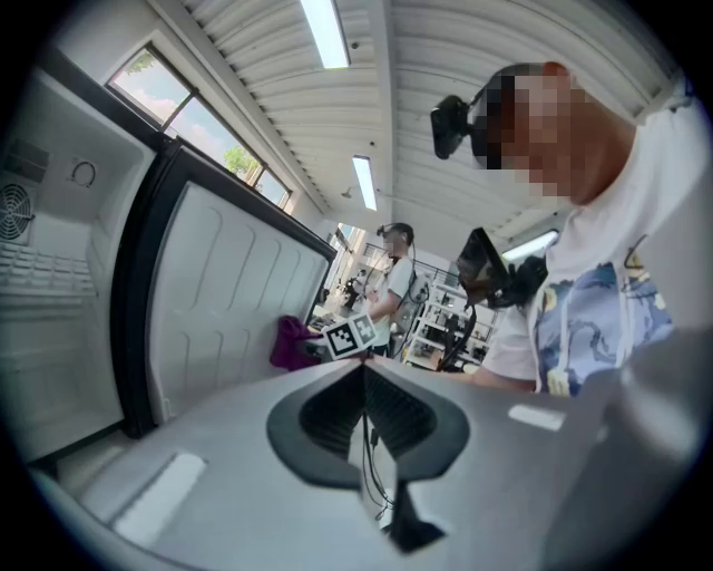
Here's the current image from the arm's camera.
<question>Say how much deeper the spot at pixel column 296, row 143 sits than the spot at pixel column 425, row 152. (Unit: feet) Just the number.</question>
<answer>1.7</answer>
<question>distance from camera to the spot at pixel column 318, row 124 in feet? Just the number.</question>
<answer>5.3</answer>
<question>How far is it from the spot at pixel column 221, row 211 over to the spot at pixel column 296, row 143 in feet? Just the number.</question>
<answer>9.4</answer>
